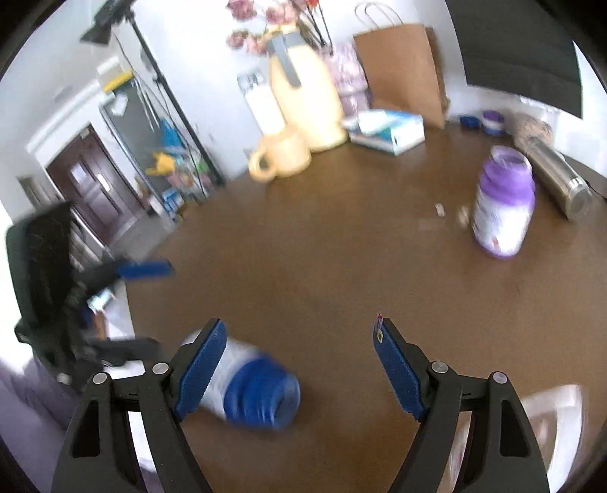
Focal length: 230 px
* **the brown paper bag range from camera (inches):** 14
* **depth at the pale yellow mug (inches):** 17
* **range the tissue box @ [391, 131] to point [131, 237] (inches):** 153
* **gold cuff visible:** nope
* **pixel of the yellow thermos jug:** [307, 91]
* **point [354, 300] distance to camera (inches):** 9
